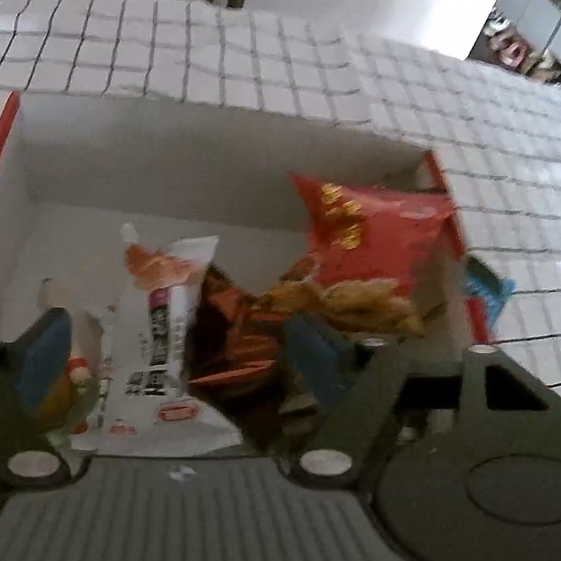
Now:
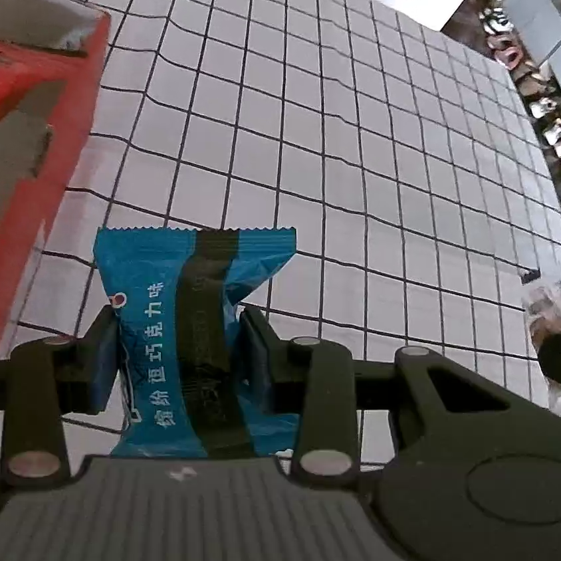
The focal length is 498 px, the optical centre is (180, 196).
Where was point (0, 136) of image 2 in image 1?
hidden
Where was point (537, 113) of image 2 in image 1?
hidden
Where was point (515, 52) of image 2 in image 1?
[518, 47]
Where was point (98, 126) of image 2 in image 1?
hidden
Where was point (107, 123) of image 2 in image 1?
hidden
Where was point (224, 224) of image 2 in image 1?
hidden
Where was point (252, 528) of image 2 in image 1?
on the gripper
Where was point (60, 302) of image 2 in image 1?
hidden
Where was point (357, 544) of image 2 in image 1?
on the gripper
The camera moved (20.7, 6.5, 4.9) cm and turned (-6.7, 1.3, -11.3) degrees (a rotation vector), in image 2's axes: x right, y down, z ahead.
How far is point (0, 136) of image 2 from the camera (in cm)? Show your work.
Same point in image 1: hidden, so can't triangulate
Depth ≈ 31.7 cm
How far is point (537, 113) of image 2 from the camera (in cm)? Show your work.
Same point in image 1: hidden, so can't triangulate
Depth ≈ 198.4 cm
